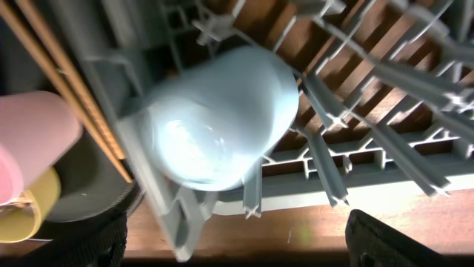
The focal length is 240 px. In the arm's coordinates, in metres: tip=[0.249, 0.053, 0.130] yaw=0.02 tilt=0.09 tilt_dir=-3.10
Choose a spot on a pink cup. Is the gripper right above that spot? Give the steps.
Pink cup: at (40, 124)
Going straight down, the gripper lands at: (239, 178)
Offset right in the image ≈ -0.168 m
Offset up in the image ≈ -0.005 m (as if seen from straight overhead; perspective puts the point's pixel above the landing spot)
Image right, in the arm's axes = (cos(yaw), sin(yaw)) = (cos(0.02), sin(0.02)) = (1.000, 0.020)
Image up, in the arm's axes = (-sin(yaw), cos(yaw)) = (-0.020, 1.000)
Move = offset right × image right + offset up × image up = -0.168 × (1.000, 0.020) + (-0.005) × (-0.020, 1.000) = (-0.168, -0.008) m
Goal = tip + move = (0.249, 0.053) + (-0.168, -0.008) = (0.081, 0.045) m
Length of the move = √((-0.168)² + (-0.008)²) = 0.168 m
Lined up (within 0.02 m)? 0.168 ≥ 0.02, so no
